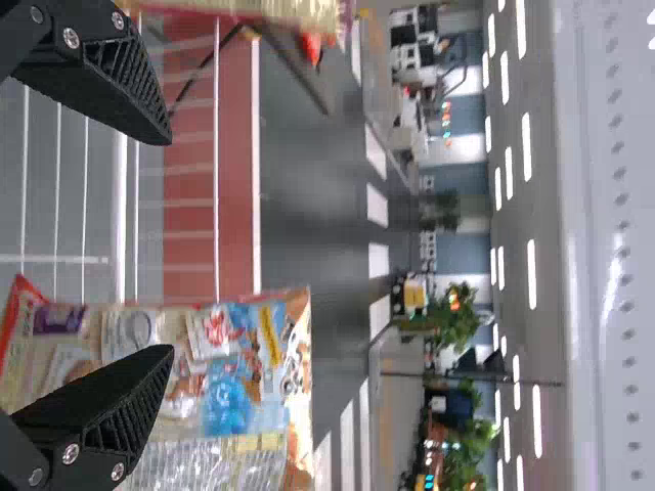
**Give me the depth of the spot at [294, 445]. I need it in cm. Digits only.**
26.5

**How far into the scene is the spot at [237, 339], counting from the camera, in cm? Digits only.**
26.3

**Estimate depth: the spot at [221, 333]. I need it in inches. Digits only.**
10.3

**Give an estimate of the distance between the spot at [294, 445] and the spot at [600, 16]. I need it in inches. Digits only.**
13.2

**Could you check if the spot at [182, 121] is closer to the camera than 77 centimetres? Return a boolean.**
True

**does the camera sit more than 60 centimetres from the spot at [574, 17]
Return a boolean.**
False

